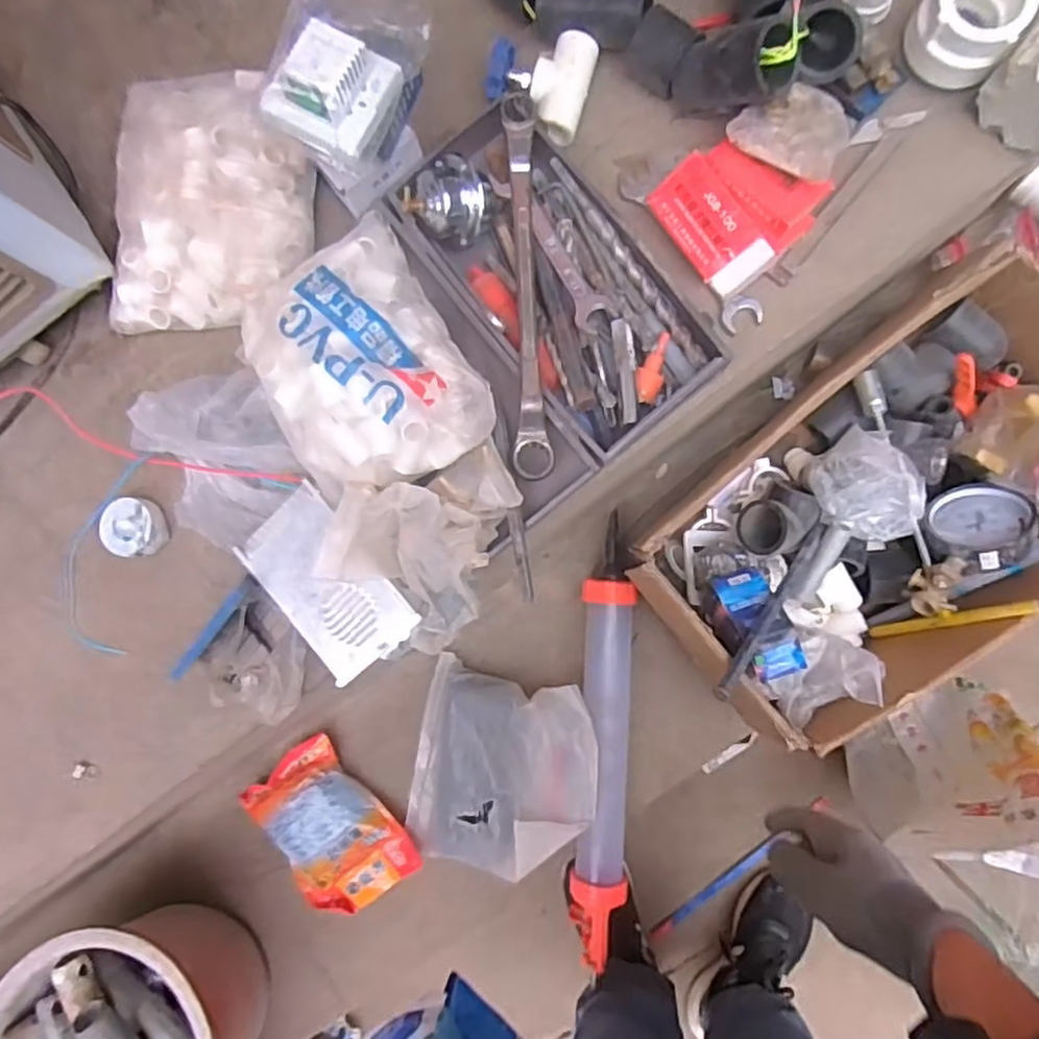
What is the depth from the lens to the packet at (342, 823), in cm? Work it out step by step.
Opposite edges: (281, 757), (381, 896)
True size across the view ≈ 20.8 cm
Size in pixels = √((381 − 281)² + (896 − 757)²) = 171 px
Focal length ≈ 720 px
Distance from the camera = focal length × true size ÷ size in pixels = 720 × 20.8 ÷ 171 = 87.6 cm
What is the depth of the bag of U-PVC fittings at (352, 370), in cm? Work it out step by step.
Opposite edges: (298, 266), (428, 476)
True size across the view ≈ 21.2 cm
Size in pixels = √((428 − 298)² + (476 − 266)²) = 247 px
Distance from the camera = focal length × true size ÷ size in pixels = 720 × 21.2 ÷ 247 = 61.8 cm
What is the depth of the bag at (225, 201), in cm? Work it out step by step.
Opposite edges: (212, 73), (212, 328)
True size across the view ≈ 24.8 cm
Size in pixels = 328 − 73 = 255 px
Distance from the camera = focal length × true size ÷ size in pixels = 720 × 24.8 ÷ 255 = 70.0 cm
